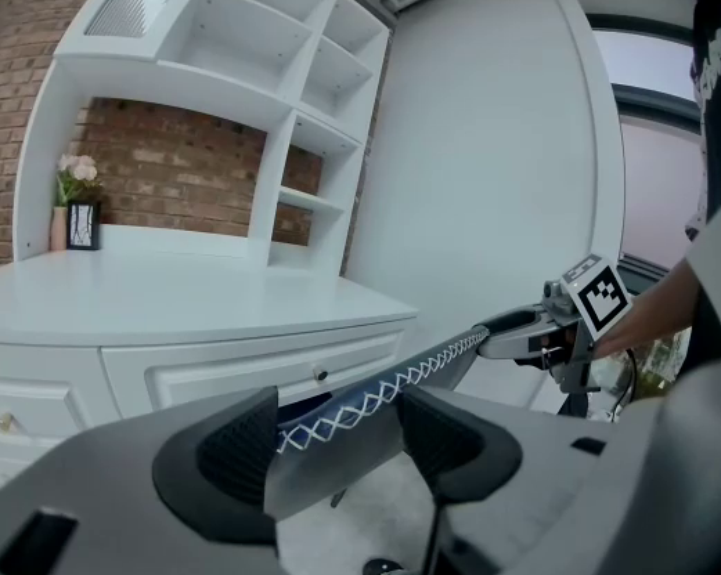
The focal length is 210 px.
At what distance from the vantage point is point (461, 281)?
760 mm

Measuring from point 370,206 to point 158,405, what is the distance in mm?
1136

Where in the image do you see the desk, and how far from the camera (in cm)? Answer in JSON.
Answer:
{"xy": [151, 304], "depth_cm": 20.8}

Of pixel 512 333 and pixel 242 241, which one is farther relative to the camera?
pixel 242 241

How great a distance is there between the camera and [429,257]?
0.85 metres

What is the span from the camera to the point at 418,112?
85.1cm

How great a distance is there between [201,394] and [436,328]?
2.646 feet

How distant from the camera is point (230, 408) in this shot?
0.187 feet

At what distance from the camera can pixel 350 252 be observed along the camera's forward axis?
1.20 m

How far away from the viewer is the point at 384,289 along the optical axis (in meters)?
1.03

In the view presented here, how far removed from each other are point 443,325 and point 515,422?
0.81 meters

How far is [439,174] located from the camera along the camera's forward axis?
0.81m

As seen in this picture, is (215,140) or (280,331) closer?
(280,331)

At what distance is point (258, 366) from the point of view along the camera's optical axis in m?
0.27

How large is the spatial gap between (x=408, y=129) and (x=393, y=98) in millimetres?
286

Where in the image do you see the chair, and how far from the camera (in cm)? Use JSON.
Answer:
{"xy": [439, 355], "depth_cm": 11.9}

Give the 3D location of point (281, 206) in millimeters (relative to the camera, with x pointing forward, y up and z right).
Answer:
(845, 363, -345)

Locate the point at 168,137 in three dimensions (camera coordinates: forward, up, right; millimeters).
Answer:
(449, 536, -655)

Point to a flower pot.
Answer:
(75, 209)

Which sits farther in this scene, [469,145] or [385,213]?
[385,213]
